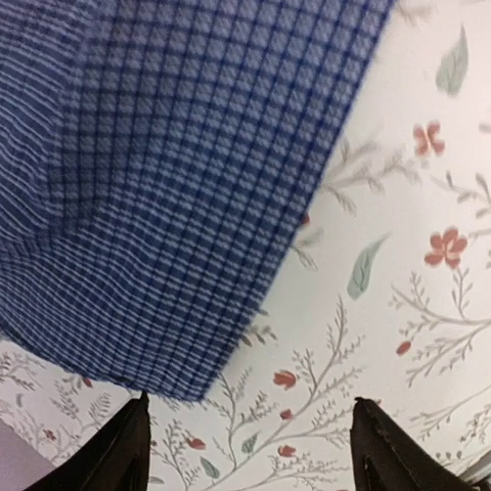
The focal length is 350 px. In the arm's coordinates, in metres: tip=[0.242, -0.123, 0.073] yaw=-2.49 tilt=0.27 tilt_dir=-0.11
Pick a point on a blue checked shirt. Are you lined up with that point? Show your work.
Blue checked shirt: pixel (128, 150)
Going straight down, the gripper lands at: (279, 319)
Offset right in the image: about -0.064 m
Offset up in the image: about 0.076 m
Image right, in the arm's axes = (cos(yaw), sin(yaw)) = (cos(-2.49), sin(-2.49)) = (-0.795, -0.606)
Image up, in the arm's axes = (-sin(yaw), cos(yaw)) = (0.606, -0.795)
Move = offset right * image right + offset up * image up = -0.064 * (-0.795, -0.606) + 0.076 * (0.606, -0.795) = (0.097, -0.022) m
Goal = tip + move = (0.242, -0.123) + (0.097, -0.022) = (0.339, -0.145) m
Length of the move = sqrt(0.097^2 + (-0.022)^2) = 0.099 m
Lined up (within 0.02 m)? 0.099 >= 0.02, so no
